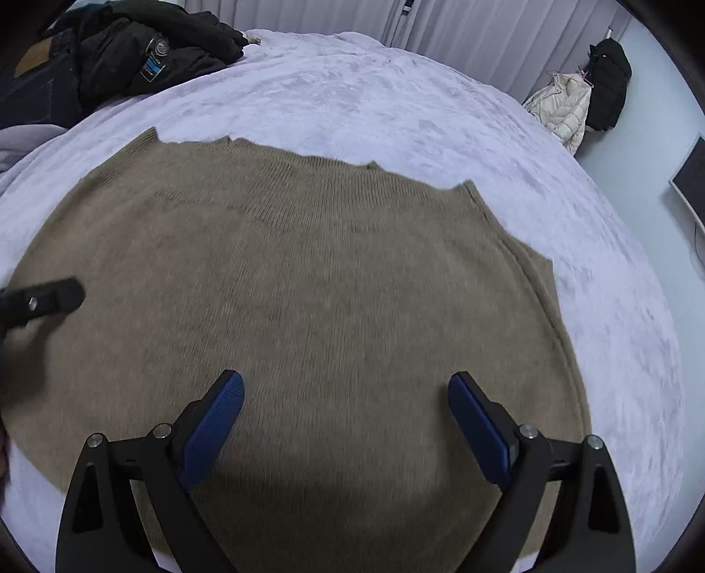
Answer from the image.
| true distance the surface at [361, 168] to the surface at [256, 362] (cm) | 18.3 |
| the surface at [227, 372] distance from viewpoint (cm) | 9.9 |
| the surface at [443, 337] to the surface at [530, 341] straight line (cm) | 7.2 |
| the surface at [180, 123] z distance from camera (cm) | 22.2 |
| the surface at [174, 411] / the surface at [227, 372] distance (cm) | 3.1 |
